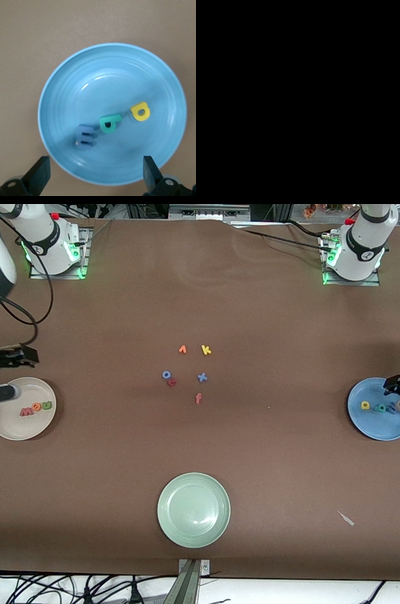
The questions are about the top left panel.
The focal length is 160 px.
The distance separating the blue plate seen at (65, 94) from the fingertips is 10.1 centimeters.
